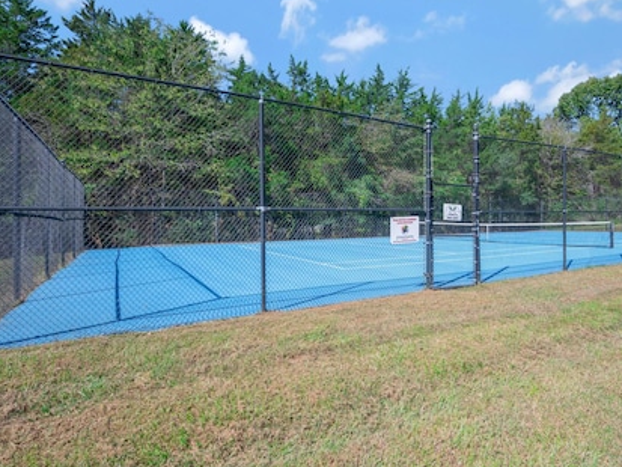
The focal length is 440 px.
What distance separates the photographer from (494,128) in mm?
34308

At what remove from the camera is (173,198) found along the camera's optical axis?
12379 mm

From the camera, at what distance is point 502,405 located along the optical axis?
8.56 feet

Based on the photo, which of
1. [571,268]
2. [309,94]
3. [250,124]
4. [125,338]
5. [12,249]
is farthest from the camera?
[309,94]

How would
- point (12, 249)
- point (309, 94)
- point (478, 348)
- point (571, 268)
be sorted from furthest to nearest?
1. point (309, 94)
2. point (571, 268)
3. point (12, 249)
4. point (478, 348)

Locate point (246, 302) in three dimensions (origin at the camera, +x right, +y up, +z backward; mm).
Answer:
(-894, -981, -6556)

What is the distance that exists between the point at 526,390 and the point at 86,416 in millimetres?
2716

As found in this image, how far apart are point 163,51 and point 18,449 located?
21.0 meters

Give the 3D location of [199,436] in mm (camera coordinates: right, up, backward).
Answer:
(-573, -1071, -2458)

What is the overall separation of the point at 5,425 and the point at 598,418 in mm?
3363

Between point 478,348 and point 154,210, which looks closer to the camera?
point 478,348

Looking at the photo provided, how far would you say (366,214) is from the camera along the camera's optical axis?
16.1 meters

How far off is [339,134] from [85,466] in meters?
12.0

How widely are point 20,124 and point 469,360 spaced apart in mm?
6468

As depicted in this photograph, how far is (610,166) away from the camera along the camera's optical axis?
960 inches

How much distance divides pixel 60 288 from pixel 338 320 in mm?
5315

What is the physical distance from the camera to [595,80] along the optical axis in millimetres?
51186

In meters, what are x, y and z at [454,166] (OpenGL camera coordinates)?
(7.36, 3.43, -21.76)

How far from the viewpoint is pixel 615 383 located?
286 cm

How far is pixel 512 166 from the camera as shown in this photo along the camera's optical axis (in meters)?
24.1

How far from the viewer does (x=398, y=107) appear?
30.4 meters

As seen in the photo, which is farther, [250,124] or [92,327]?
[250,124]
